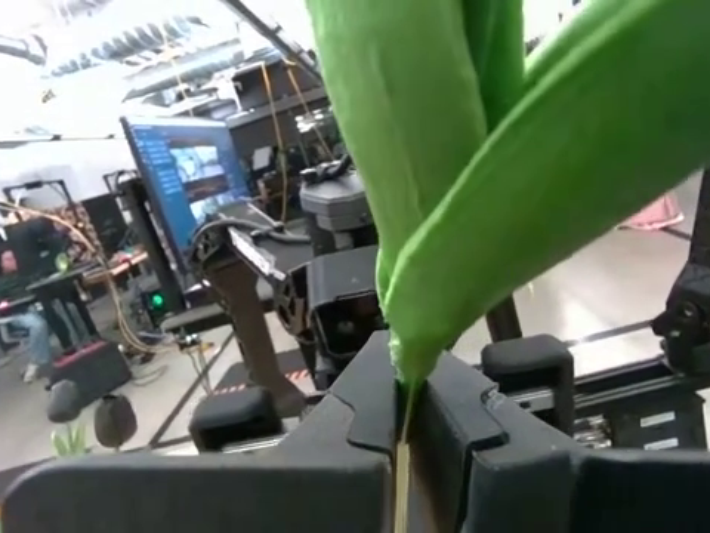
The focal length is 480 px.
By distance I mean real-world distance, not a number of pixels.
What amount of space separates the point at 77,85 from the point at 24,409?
3.075 metres

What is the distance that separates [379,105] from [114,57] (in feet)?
17.255

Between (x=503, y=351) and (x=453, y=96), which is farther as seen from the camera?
(x=503, y=351)

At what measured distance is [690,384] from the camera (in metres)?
0.646

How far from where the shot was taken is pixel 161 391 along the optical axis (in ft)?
12.036

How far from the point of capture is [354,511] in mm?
36

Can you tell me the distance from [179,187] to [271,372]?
2.812 feet

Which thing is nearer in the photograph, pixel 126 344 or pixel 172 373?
pixel 172 373

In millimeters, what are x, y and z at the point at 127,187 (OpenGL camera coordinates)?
(-623, 217, -1321)

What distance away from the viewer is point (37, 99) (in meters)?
4.580

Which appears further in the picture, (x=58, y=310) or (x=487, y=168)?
(x=58, y=310)

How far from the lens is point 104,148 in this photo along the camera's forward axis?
4.953 meters

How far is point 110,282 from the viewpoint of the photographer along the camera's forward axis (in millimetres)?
4556

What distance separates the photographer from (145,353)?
4628 mm

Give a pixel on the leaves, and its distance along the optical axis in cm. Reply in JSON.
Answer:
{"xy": [477, 193], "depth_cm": 6.4}

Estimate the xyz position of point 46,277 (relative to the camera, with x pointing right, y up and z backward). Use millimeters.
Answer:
(-2781, -101, -4322)

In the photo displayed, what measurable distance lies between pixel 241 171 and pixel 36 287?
130.63 inches

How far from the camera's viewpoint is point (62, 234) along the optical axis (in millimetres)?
4405

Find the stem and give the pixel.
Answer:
(403, 471)
